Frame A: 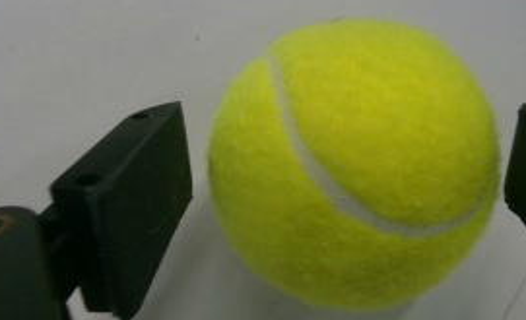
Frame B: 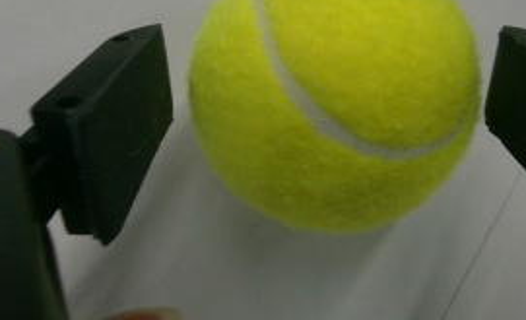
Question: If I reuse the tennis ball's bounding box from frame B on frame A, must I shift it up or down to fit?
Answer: down

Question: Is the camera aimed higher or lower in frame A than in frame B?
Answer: higher

